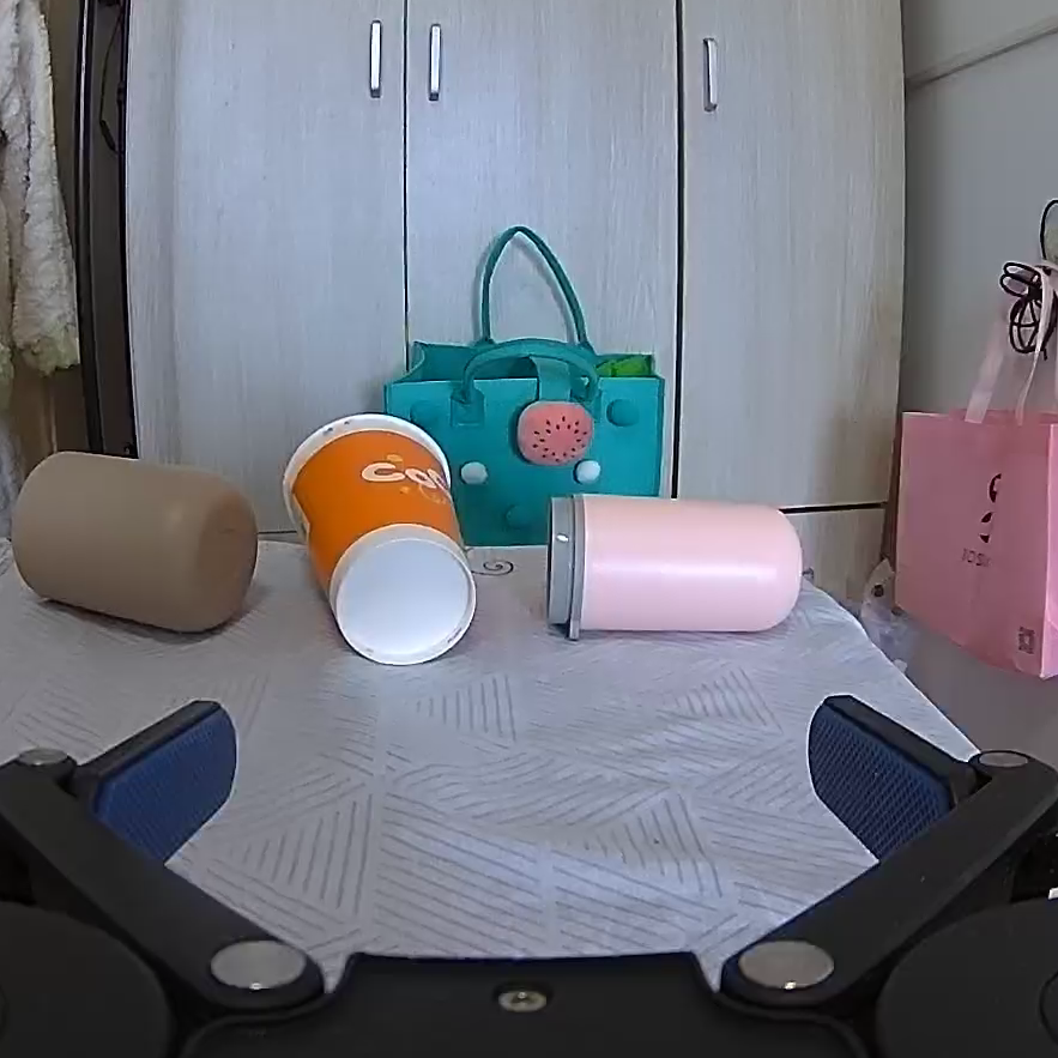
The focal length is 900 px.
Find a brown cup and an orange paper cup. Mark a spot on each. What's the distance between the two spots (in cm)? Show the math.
Brown cup: pixel (151, 543), depth ≈ 36.3 cm
Orange paper cup: pixel (364, 484), depth ≈ 39.7 cm
Offset in the image plane ≈ 9.3 cm
Depth offset = 39.7 - 36.3 = 3.4 cm
Distance = √(offset in the image plane² + depth offset²) = √(9.3² + 3.4²) = 9.9 cm
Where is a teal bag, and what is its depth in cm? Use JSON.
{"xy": [531, 419], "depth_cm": 91.2}
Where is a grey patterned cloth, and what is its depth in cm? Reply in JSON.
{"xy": [531, 792], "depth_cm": 28.1}
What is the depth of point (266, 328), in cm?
105.4
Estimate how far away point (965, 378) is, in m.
1.07
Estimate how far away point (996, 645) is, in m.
0.87
